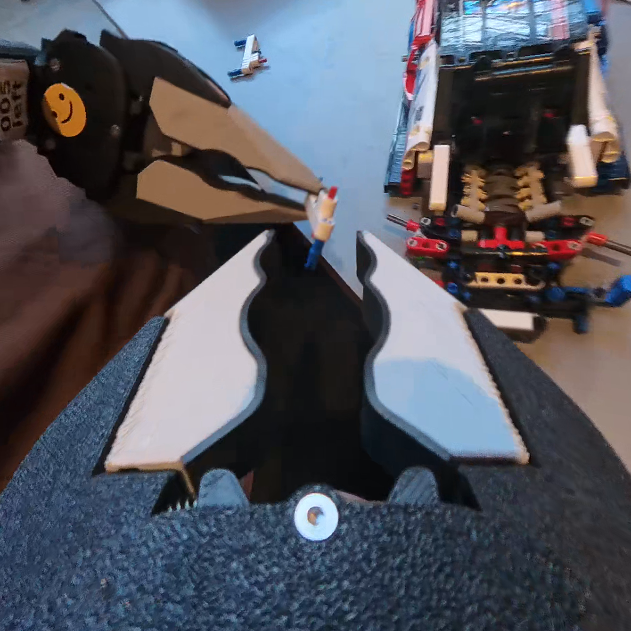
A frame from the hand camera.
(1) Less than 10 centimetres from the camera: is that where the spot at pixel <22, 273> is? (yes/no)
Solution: no
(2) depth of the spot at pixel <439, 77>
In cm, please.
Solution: 19.7 centimetres
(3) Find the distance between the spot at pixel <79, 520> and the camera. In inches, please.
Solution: 2.3 inches
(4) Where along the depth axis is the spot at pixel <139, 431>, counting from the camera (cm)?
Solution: 7.0 centimetres
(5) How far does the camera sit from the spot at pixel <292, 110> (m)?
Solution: 0.316 metres
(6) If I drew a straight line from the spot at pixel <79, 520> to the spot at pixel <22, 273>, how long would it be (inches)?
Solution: 8.2 inches
